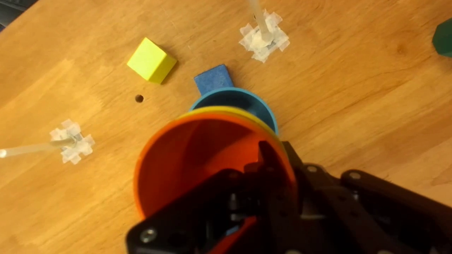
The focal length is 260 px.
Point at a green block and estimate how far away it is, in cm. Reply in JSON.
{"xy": [438, 44], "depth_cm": 25.8}
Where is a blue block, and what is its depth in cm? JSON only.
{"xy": [212, 79], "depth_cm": 25.7}
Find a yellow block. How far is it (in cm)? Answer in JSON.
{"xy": [151, 62], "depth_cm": 26.0}
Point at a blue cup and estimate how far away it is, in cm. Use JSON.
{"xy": [236, 97], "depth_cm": 21.9}
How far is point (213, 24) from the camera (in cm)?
27.9
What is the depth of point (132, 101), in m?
0.298
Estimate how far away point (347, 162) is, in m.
0.289
